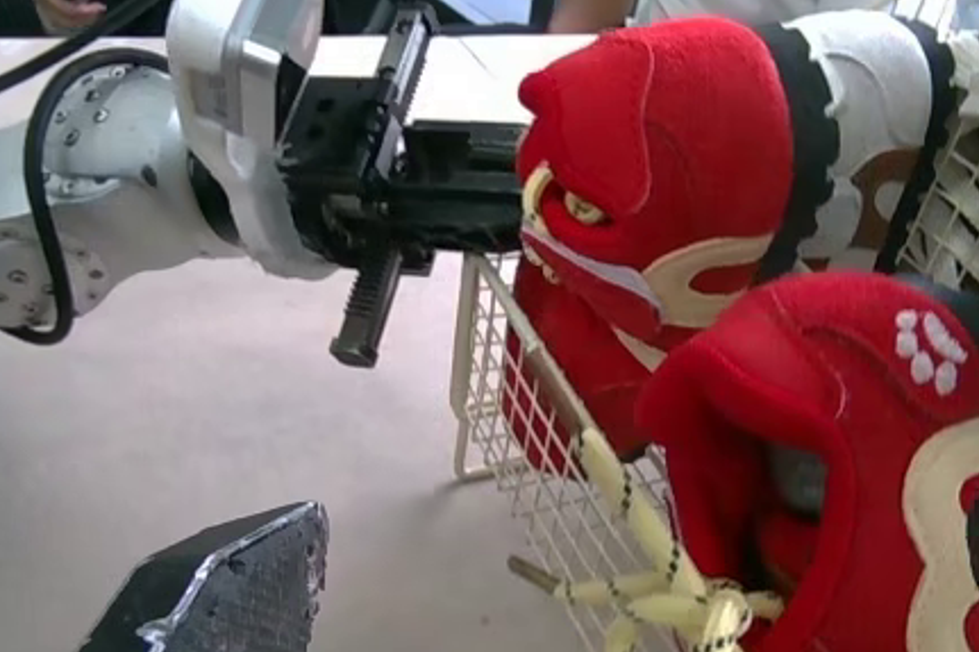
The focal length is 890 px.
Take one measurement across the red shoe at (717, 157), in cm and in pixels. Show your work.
Physical size ~ 13.1 cm
Edges: (525, 310), (891, 19)
Size in pixels = sqrt((891 - 525)**2 + (310 - 19)**2) = 468 px
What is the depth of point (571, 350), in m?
0.255
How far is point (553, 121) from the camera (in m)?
0.213
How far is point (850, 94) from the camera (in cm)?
23.5
